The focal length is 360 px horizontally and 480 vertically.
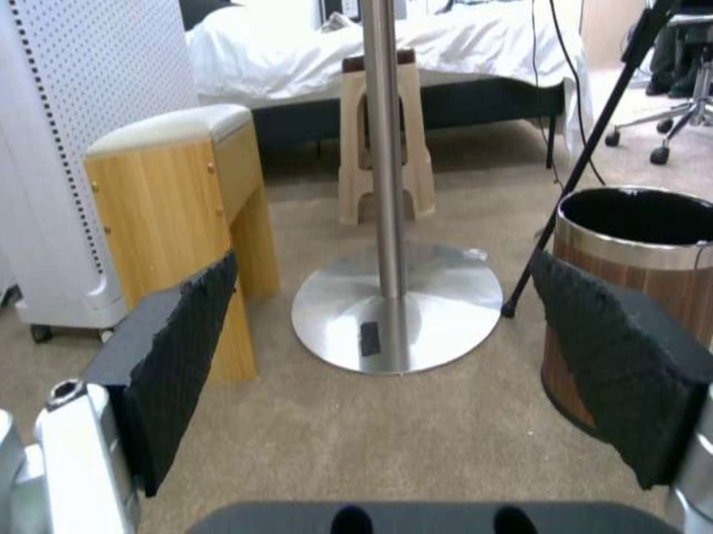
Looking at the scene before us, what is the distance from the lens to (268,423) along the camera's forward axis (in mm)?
688

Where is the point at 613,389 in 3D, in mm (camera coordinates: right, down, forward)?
(63, 23, 87)

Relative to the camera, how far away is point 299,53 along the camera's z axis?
1.76 meters

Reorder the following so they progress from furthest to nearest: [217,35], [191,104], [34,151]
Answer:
1. [217,35]
2. [191,104]
3. [34,151]

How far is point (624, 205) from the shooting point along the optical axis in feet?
2.03

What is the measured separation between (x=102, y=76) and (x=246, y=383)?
678mm

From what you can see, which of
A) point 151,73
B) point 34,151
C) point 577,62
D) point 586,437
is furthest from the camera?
point 577,62

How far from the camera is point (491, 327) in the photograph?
813 mm

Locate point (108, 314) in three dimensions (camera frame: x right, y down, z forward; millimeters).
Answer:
(-634, 91, 910)

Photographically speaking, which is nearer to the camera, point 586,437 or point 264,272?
point 586,437

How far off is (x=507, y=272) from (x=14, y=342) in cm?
140.0

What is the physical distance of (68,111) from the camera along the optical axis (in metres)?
0.81

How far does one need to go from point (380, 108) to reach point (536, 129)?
1873 millimetres

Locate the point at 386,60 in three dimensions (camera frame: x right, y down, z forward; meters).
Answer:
(0.066, -0.335, 0.771)

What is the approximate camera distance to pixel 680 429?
2.81 inches

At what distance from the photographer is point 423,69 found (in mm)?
1662

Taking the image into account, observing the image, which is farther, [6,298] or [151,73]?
[6,298]

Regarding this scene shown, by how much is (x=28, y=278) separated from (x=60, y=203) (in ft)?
0.80

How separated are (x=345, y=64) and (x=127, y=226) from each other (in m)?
0.94

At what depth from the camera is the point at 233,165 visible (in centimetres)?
75.6

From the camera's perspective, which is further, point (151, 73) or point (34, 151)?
point (151, 73)

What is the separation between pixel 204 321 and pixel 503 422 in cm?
63.9

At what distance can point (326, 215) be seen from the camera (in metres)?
1.54
